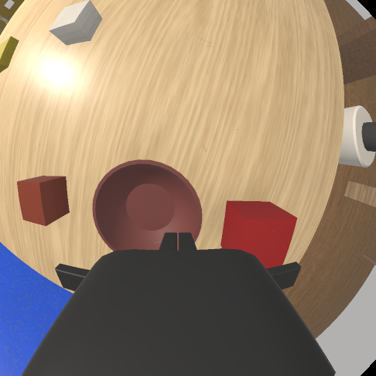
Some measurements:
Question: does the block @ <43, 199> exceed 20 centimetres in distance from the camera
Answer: no

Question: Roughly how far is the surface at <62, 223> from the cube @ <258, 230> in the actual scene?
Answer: 20.1 centimetres

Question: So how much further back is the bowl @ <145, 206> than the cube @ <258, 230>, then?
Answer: 3.8 centimetres

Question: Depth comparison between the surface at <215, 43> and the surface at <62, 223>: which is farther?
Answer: the surface at <62, 223>

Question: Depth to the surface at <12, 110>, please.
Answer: 11.2 centimetres

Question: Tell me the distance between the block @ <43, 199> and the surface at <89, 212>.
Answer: 5.2 centimetres

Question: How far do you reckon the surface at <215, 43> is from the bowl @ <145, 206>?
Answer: 17.9 centimetres

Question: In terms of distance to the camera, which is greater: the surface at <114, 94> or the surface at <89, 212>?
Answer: the surface at <89, 212>

